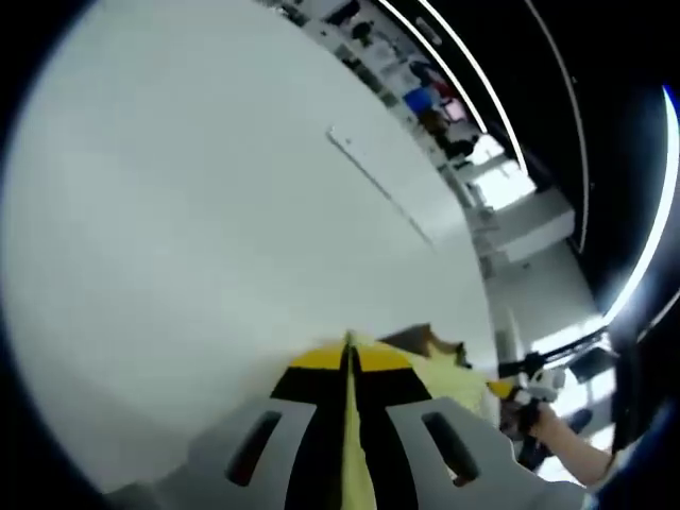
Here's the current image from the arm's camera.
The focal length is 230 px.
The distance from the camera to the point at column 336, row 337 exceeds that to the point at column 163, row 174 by 2.2 inches.
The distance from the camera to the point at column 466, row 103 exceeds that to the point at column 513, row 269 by 47.2 inches.
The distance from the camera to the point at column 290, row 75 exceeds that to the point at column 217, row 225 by 6.1 inches.
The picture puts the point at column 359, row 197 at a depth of 10.2 inches.
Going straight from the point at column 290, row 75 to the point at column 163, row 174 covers 11.4 inches.
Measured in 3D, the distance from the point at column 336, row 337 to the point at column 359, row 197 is 6.5 inches.
